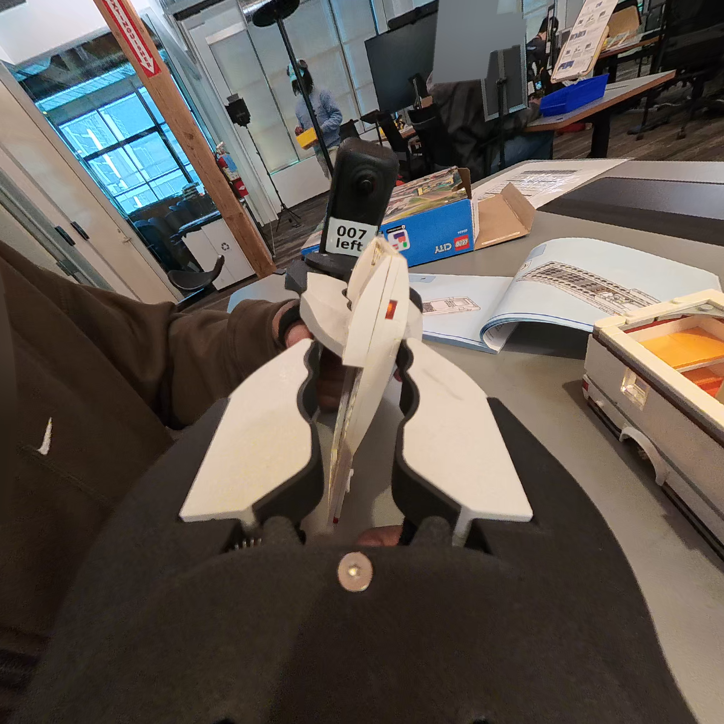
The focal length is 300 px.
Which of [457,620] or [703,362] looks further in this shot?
[703,362]

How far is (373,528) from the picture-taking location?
203mm

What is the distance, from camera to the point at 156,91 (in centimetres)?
212.2

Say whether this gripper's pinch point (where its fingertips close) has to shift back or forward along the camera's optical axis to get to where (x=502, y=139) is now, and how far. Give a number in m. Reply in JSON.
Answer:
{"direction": "forward", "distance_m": 1.555}

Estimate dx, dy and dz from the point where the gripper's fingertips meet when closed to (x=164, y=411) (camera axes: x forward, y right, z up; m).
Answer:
(0.214, -0.231, -0.067)

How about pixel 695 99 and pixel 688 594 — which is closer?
pixel 688 594

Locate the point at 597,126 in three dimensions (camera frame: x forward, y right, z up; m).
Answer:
(1.870, 1.452, 1.450)

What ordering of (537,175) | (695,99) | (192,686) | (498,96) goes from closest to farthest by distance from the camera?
(192,686) < (537,175) < (498,96) < (695,99)

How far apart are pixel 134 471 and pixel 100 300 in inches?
7.37

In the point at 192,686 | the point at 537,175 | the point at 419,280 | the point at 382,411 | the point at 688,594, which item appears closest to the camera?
the point at 192,686

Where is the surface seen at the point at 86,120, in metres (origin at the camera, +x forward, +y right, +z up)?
(3.725, -3.373, 2.962)

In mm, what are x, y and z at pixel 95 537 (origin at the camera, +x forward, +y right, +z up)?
(199, -174, -115)

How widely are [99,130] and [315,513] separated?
18.740 feet

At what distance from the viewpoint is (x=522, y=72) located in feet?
4.967

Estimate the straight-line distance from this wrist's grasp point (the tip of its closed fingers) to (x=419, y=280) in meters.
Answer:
0.321

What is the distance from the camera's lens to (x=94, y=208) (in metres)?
3.020

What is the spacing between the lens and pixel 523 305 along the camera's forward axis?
0.841ft

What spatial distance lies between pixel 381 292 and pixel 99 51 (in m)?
5.318

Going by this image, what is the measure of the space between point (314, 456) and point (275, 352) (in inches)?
9.88

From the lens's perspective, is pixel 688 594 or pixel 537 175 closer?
pixel 688 594

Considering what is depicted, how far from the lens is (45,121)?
2845 mm

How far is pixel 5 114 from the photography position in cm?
249.2

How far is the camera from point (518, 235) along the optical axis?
0.431 meters

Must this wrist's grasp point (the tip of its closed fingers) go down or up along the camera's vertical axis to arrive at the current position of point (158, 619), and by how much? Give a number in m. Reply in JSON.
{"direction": "down", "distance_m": 0.046}

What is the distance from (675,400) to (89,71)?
5.531 m

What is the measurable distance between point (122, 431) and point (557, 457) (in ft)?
1.105

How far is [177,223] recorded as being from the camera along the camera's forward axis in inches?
157.10
